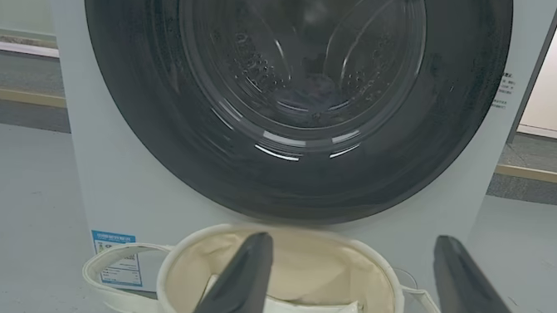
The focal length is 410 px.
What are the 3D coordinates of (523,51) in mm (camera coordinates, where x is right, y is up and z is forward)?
(310, 138, 485)

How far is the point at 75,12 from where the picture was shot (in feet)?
1.807

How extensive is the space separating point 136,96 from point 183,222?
210 mm

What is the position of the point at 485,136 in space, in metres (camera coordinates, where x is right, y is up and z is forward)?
(0.288, 0.030, 0.536)

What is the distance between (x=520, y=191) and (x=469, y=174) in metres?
0.874

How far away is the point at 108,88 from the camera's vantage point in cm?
54.6

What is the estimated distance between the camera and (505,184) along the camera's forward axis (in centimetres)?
124.6

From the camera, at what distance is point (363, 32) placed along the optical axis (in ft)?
1.720

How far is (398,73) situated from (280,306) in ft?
1.333

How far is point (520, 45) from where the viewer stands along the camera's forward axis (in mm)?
483

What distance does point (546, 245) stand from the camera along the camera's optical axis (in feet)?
3.299

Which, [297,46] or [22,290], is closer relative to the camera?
[297,46]

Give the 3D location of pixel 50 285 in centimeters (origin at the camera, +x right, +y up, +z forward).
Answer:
(-40.3, -23.3, 79.3)

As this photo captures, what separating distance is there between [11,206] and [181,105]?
2.245 feet

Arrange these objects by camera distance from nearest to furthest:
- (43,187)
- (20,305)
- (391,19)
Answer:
(391,19)
(20,305)
(43,187)

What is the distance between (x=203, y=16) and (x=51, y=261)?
0.589 meters

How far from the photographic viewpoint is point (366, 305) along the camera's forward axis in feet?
1.910

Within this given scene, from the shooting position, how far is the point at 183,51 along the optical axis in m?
0.563

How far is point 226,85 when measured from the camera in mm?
586

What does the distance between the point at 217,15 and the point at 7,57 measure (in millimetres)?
1324

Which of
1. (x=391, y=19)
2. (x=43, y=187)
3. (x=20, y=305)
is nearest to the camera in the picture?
(x=391, y=19)

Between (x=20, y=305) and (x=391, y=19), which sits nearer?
(x=391, y=19)

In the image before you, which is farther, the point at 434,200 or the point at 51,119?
the point at 51,119
